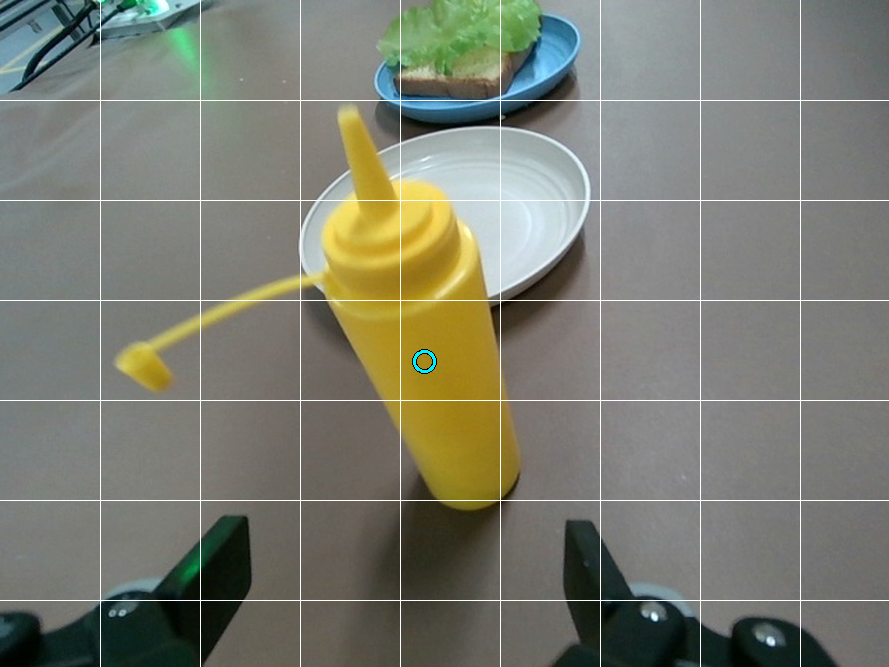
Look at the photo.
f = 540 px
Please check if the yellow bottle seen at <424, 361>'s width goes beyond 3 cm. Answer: yes
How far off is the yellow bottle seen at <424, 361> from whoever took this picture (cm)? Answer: 16.1 cm
